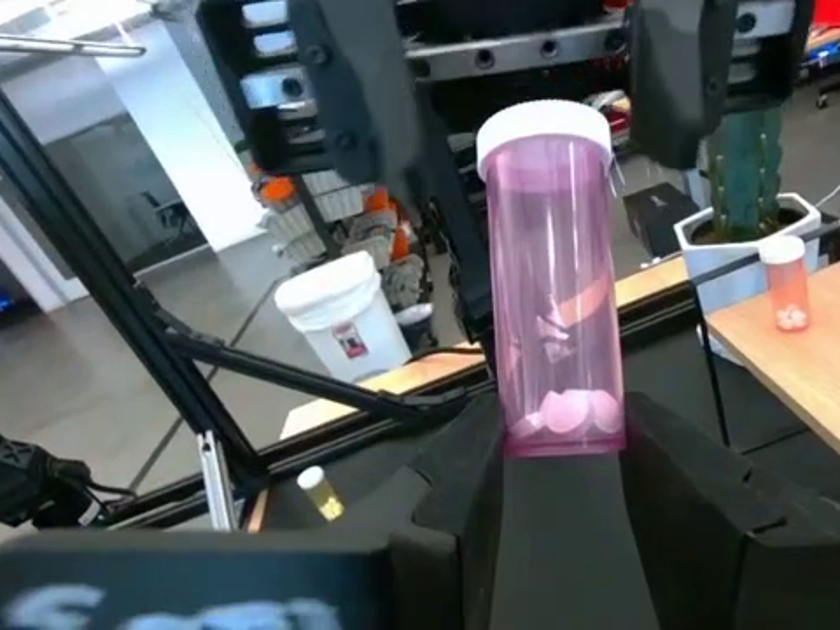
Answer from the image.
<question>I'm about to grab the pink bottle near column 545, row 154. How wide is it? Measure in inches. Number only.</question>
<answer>0.9</answer>
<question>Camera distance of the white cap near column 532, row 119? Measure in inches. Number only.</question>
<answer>4.3</answer>
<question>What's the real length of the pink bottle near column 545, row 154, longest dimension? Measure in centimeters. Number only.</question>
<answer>6.7</answer>
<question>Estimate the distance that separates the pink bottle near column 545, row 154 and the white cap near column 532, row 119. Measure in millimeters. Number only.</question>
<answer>8</answer>
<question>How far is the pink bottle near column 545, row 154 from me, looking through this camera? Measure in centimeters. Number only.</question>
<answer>10.8</answer>
